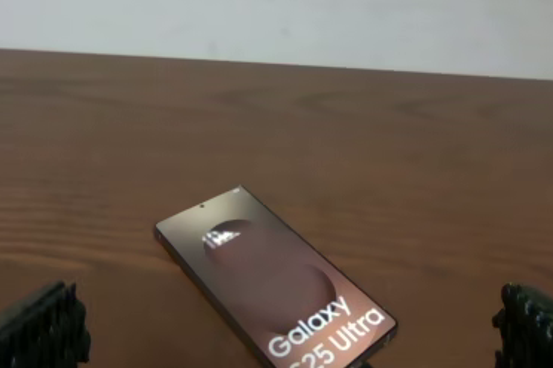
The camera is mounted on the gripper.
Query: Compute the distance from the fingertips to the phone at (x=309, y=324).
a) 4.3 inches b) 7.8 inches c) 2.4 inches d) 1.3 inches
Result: b
